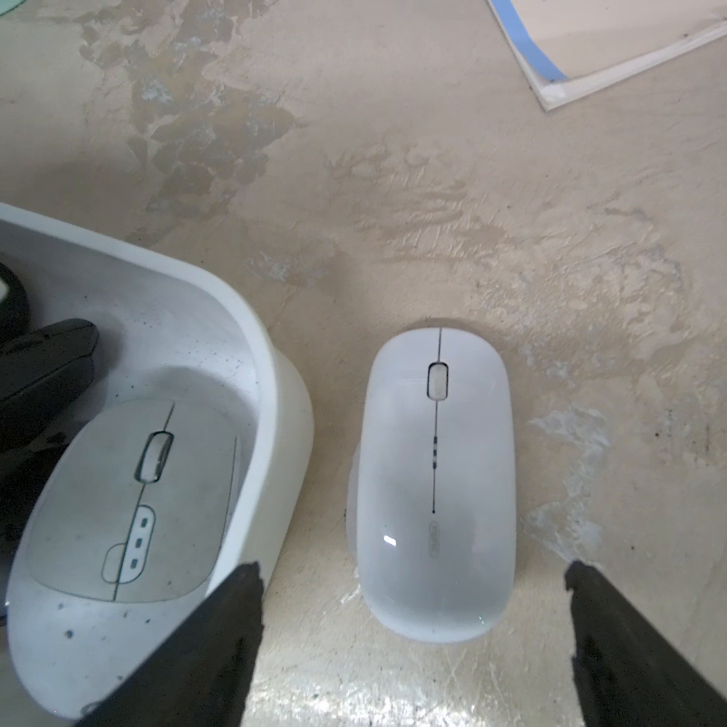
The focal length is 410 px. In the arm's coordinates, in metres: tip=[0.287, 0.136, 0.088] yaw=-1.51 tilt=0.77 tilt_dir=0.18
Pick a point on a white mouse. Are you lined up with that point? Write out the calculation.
White mouse: at (438, 478)
Where the gripper would land if it went straight down: (432, 562)
Offset right in the image ≈ 0.003 m
Offset up in the image ≈ 0.026 m
Image right, in the arm's axes = (cos(yaw), sin(yaw)) = (cos(-1.51), sin(-1.51)) = (0.061, -0.998)
Image up, in the arm's axes = (-sin(yaw), cos(yaw)) = (0.998, 0.061)
Move = offset right · image right + offset up · image up = 0.003 · (0.061, -0.998) + 0.026 · (0.998, 0.061) = (0.026, -0.001) m
New position = tip + move = (0.287, 0.136) + (0.026, -0.001) = (0.313, 0.135) m
Distance to move = √(0.026² + (-0.001)²) = 0.026 m
Lined up (within 0.02 m)? 0.026 ≥ 0.02, so no
